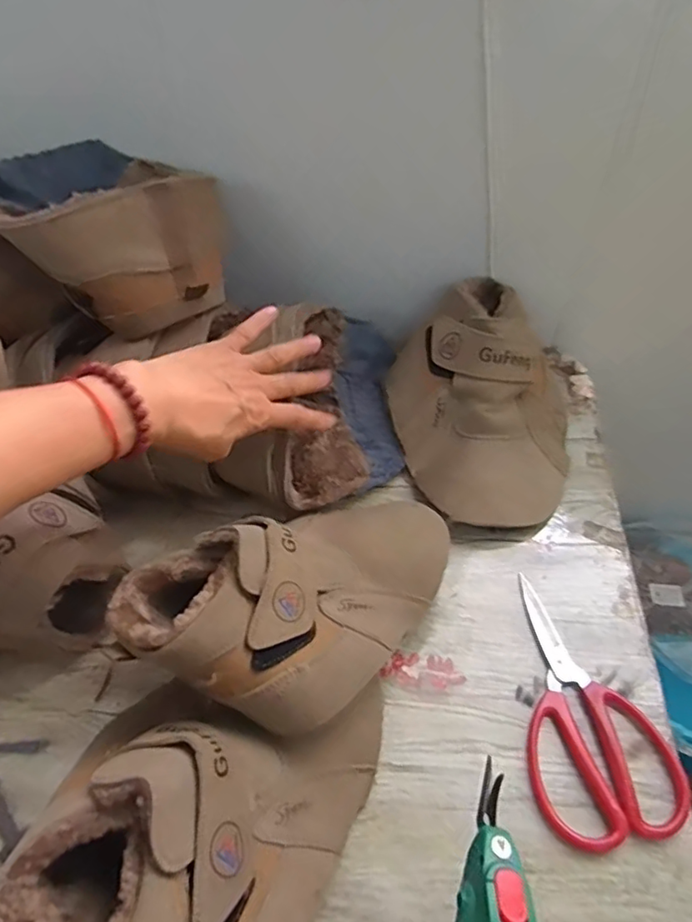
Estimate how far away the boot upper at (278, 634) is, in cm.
41.6
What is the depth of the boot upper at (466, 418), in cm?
54.5
